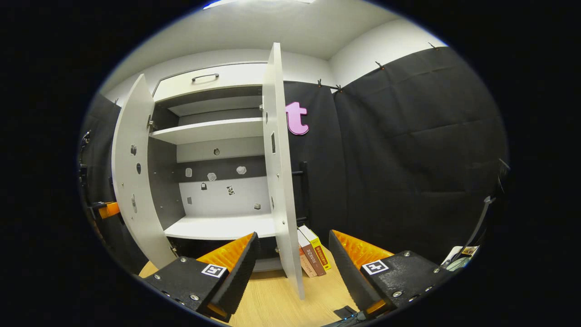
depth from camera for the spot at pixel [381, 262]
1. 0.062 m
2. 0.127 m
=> 1. 0.062 m
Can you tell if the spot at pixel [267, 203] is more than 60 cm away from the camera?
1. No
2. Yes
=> 2. Yes
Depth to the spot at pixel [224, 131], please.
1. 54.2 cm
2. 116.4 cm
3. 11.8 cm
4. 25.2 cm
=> 1. 54.2 cm
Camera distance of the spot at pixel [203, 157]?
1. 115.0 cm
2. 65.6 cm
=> 2. 65.6 cm
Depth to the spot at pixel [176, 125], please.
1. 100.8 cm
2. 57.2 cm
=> 2. 57.2 cm
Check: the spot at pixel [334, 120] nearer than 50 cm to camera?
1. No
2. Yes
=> 1. No
